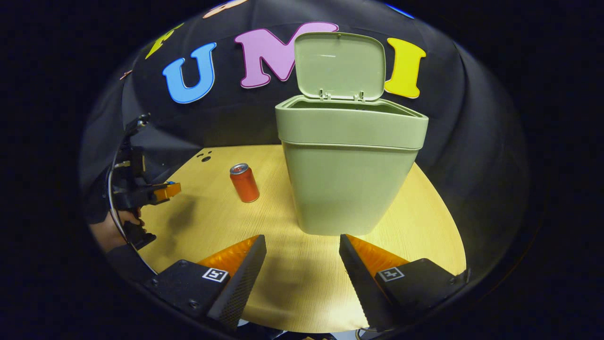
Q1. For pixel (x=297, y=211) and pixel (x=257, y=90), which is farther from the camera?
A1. Pixel (x=257, y=90) is the farther one.

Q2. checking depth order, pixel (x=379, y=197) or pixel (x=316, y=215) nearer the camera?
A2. It looks like pixel (x=379, y=197) is nearer.

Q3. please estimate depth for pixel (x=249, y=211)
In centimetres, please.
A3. Approximately 39.3 cm.

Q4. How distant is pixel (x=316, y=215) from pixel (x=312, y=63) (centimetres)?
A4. Approximately 34.9 cm.

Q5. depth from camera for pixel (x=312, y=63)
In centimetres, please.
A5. It's roughly 23.4 cm from the lens.

